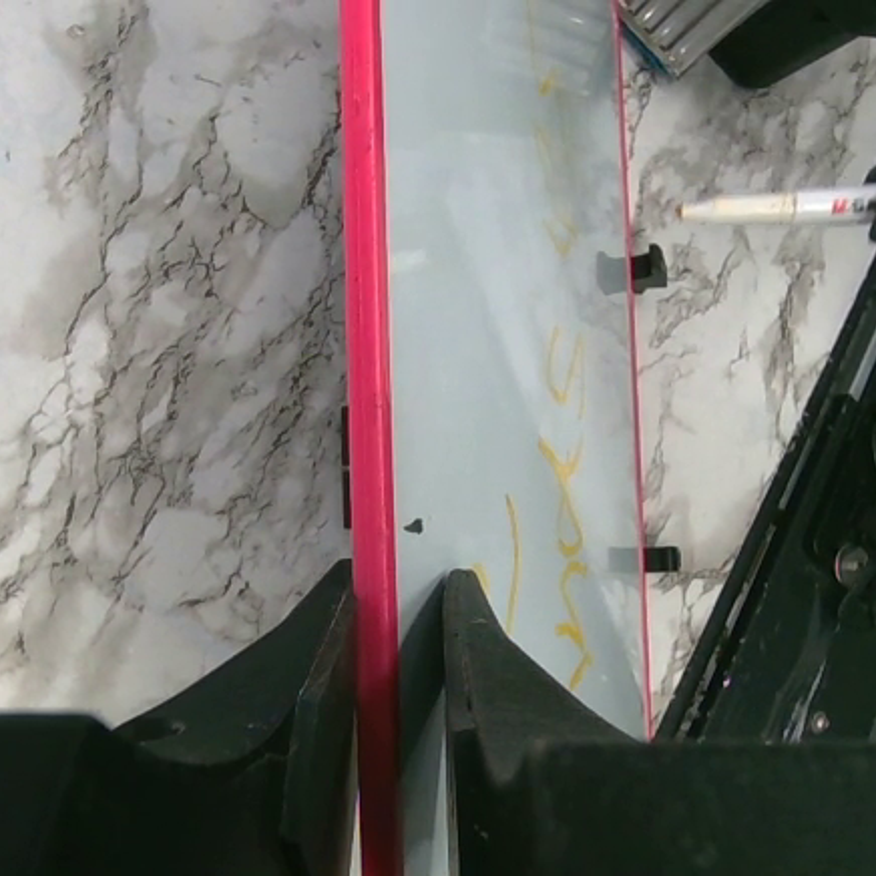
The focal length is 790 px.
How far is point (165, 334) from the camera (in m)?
0.321
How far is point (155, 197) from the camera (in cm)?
32.2
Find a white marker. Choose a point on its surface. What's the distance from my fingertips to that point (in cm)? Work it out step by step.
Where the fingertips would meet: pixel (397, 591), depth ≈ 14.9 cm
White marker: pixel (834, 205), depth ≈ 20.6 cm
Forward = object depth - fingertip depth = 20.6 - 14.9 = 5.7 cm
Right of the fingertips ≈ 11.3 cm
Down from the fingertips ≈ -9.4 cm
Total distance = √(forward² + right² + down²) = √(5.7² + 11.3² + (-9.4)²) = 15.8 cm
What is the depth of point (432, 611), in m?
0.138
